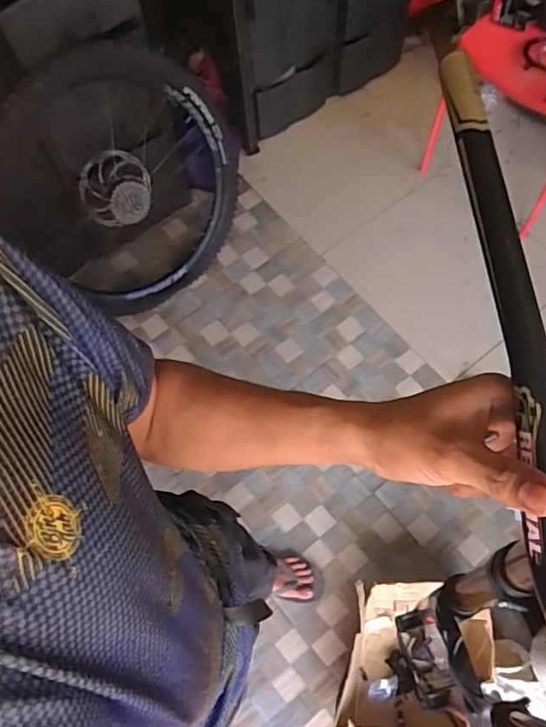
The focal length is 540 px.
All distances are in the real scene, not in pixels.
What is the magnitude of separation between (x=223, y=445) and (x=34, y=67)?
1.218 m

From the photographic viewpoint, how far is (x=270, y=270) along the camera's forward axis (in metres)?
1.821

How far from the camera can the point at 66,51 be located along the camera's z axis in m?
1.341

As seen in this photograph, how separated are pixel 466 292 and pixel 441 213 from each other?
0.901 feet

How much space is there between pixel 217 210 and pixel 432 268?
2.431 feet

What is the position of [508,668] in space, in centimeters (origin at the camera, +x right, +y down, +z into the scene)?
(55.1, 71.1, 112.1)

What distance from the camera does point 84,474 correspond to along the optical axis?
0.912 feet

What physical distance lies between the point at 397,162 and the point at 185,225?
780 mm

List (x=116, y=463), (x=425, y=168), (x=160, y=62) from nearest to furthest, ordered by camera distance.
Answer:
(x=116, y=463)
(x=160, y=62)
(x=425, y=168)

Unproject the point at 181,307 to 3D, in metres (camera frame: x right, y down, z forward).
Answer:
(-0.287, -0.164, 1.792)

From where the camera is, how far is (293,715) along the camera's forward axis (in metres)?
1.223

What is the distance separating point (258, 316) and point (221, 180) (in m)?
0.401

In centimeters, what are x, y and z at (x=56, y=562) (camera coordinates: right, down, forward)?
(-9.9, 9.2, 24.2)

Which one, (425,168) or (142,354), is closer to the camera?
(142,354)

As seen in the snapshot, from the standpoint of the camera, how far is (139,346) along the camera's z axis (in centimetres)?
40.3

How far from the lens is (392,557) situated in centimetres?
139.7

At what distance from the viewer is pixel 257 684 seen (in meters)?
1.266

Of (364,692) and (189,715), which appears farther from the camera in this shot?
(364,692)

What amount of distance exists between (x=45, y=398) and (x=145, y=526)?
0.110m

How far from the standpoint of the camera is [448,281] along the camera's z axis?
6.142 feet

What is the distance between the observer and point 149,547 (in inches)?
12.95

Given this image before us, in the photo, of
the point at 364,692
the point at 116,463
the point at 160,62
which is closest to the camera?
the point at 116,463

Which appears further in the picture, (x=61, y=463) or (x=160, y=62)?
(x=160, y=62)
